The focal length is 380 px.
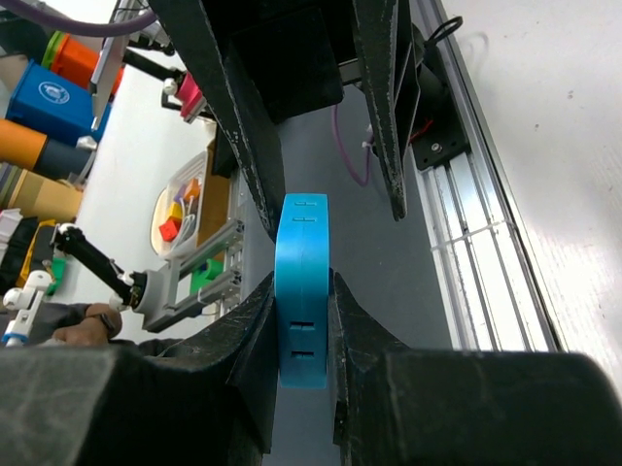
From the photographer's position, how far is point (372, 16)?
4.99 inches

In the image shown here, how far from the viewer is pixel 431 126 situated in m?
0.499

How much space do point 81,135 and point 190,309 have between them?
2085 mm

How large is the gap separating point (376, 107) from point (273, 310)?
0.079 metres

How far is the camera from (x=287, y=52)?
0.550ft

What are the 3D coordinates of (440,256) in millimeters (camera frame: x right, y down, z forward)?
(140, 29, 436)

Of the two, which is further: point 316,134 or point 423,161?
point 316,134

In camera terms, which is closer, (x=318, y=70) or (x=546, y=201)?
(x=318, y=70)

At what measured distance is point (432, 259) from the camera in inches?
17.45

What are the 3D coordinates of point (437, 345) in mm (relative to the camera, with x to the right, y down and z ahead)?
(127, 121, 404)

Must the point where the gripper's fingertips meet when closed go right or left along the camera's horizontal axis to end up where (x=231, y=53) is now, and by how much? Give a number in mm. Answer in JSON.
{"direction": "left", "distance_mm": 29}

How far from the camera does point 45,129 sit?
7.485 ft

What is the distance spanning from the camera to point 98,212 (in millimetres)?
2029

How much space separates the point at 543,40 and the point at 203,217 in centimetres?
100.0

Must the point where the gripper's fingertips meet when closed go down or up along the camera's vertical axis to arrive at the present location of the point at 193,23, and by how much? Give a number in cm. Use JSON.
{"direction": "up", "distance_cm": 9.1}

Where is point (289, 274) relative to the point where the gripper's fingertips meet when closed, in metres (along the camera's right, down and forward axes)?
(-0.004, -0.005, -0.034)

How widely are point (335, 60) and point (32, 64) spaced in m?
2.882

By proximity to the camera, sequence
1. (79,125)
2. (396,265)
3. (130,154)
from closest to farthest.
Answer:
(396,265), (130,154), (79,125)

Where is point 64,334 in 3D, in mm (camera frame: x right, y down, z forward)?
(-531, 216, 789)

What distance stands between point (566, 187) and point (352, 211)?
0.285m

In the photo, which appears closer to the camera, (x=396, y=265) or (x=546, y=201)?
(x=546, y=201)

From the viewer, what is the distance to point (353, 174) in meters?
0.598

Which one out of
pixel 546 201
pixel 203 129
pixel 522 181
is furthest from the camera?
pixel 203 129

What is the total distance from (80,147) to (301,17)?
2688 mm

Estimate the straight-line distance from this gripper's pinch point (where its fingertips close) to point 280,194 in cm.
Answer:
3.8

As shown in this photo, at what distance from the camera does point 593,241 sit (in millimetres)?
329

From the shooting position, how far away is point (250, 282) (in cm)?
73.7
